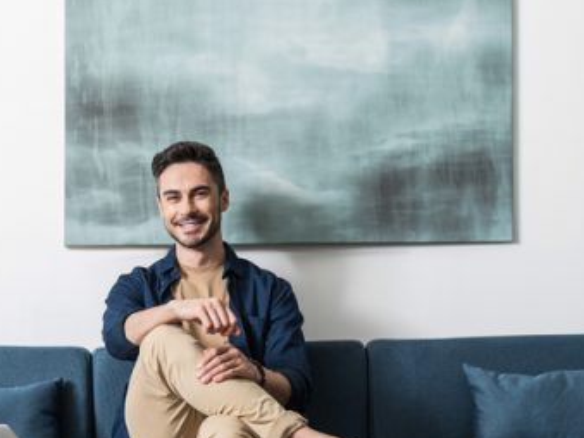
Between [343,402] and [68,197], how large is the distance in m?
1.05

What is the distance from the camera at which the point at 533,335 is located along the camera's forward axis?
3436mm

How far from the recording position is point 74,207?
3399 mm

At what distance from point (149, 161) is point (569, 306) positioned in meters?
1.40

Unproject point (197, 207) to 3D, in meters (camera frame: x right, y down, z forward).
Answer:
(-0.26, -0.03, 3.03)

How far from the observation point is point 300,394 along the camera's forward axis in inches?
115

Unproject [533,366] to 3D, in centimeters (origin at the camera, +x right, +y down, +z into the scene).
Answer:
(70, 43, 330)

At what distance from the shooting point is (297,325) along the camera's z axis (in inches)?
119

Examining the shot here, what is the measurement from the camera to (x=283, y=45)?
351 centimetres

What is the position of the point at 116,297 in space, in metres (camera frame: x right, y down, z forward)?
(-0.48, 0.21, 3.02)

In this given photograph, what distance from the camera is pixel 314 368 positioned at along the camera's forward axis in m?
3.21

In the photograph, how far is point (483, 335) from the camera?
355cm

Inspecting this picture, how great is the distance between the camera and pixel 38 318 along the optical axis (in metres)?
3.40

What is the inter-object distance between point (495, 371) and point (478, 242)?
474 millimetres

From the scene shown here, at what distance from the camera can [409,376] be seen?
3.25 metres

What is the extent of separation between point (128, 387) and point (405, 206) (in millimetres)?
1107

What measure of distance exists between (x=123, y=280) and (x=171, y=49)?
0.81 metres

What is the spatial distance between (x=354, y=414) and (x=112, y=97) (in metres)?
1.21
